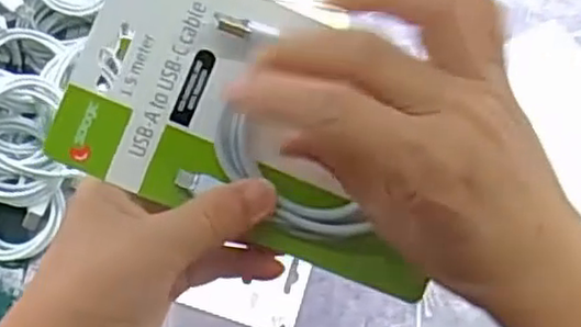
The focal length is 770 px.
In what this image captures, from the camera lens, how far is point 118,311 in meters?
0.30

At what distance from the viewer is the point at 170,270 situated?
31.2 centimetres

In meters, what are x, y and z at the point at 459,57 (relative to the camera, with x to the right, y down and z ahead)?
(0.060, -0.038, 0.275)

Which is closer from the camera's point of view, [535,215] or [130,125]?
[535,215]

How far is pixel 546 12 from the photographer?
0.77 metres

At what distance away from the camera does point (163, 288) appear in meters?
0.31

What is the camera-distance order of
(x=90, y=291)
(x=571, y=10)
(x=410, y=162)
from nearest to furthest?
(x=410, y=162) → (x=90, y=291) → (x=571, y=10)

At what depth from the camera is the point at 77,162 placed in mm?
321

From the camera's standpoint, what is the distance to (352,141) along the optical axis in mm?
269

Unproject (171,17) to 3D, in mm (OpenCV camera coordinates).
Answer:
(-51, -63, 325)

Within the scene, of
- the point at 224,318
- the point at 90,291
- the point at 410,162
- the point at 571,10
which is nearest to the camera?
the point at 410,162

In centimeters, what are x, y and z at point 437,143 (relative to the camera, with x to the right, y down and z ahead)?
(4.9, -0.7, 26.1)

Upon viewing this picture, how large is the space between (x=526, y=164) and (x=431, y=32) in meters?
0.06

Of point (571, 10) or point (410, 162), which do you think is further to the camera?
point (571, 10)

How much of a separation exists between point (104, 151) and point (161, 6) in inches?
2.65

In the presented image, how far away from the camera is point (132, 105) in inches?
12.77

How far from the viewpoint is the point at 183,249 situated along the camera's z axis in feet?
1.02

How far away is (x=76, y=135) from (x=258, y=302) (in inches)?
14.42

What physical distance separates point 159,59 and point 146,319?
0.11 meters

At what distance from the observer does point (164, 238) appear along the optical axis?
1.009 feet

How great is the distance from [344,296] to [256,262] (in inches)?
13.39

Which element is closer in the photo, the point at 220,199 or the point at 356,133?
the point at 356,133

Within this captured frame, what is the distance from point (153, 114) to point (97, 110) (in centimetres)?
2.4
